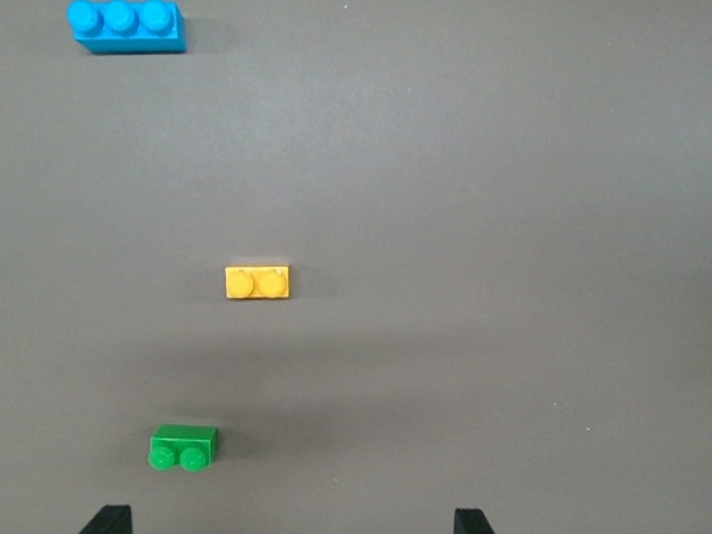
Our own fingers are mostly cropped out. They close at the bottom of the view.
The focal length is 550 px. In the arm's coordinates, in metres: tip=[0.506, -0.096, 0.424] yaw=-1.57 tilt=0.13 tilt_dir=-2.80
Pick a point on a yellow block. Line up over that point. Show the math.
Yellow block: pixel (246, 280)
Spot straight below the gripper: (302, 287)
Gap right in the picture ≈ -0.054 m
Gap up in the picture ≈ 0.016 m
Picture right, in the arm's axes = (cos(yaw), sin(yaw)) = (cos(-1.57), sin(-1.57)) = (0.001, -1.000)
Picture up, in the arm's axes = (-sin(yaw), cos(yaw)) = (1.000, 0.001)
Move = gap right * picture right + gap up * picture up = -0.054 * (0.001, -1.000) + 0.016 * (1.000, 0.001) = (0.016, 0.054) m
New position = tip + move = (0.506, -0.096) + (0.016, 0.054) = (0.522, -0.042) m
Distance to move = sqrt(0.016^2 + 0.054^2) = 0.056 m
Already lined up (within 0.02 m)? 0.056 >= 0.02, so no
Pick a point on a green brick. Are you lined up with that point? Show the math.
Green brick: pixel (187, 447)
Spot straight below the gripper: (302, 287)
Gap right in the picture ≈ -0.125 m
Gap up in the picture ≈ -0.158 m
Picture right, in the arm's axes = (cos(yaw), sin(yaw)) = (cos(-1.57), sin(-1.57)) = (0.001, -1.000)
Picture up, in the arm's axes = (-sin(yaw), cos(yaw)) = (1.000, 0.001)
Move = gap right * picture right + gap up * picture up = -0.125 * (0.001, -1.000) + (-0.158) * (1.000, 0.001) = (-0.158, 0.125) m
New position = tip + move = (0.506, -0.096) + (-0.158, 0.125) = (0.348, 0.029) m
Distance to move = sqrt((-0.158)^2 + 0.125^2) = 0.201 m
Lined up (within 0.02 m)? 0.201 >= 0.02, so no
